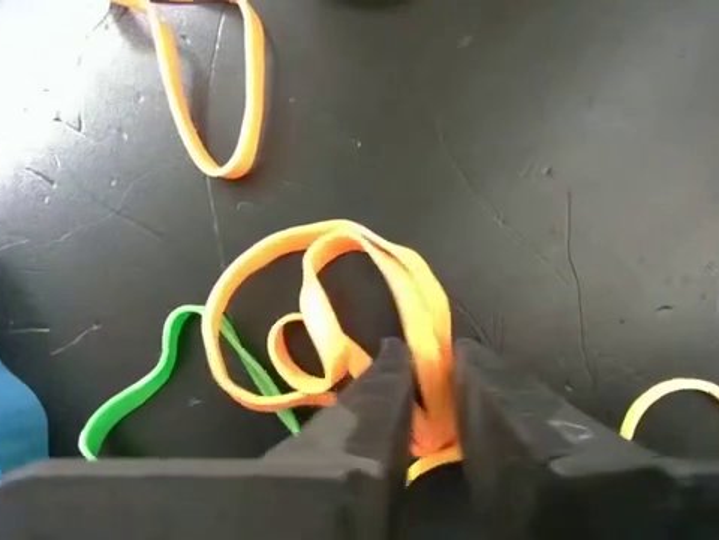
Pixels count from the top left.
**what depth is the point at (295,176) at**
125 mm

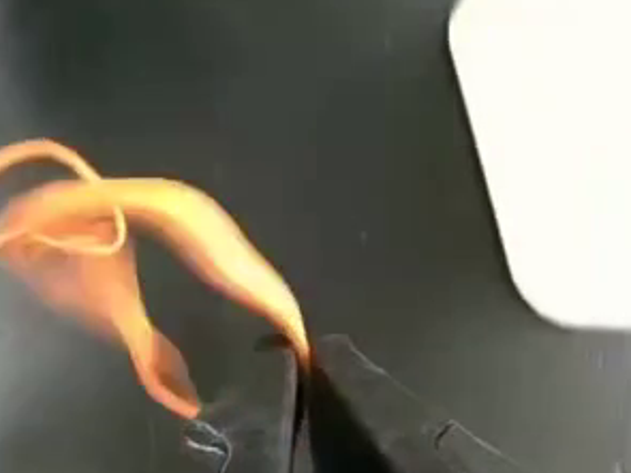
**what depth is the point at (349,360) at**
93 mm

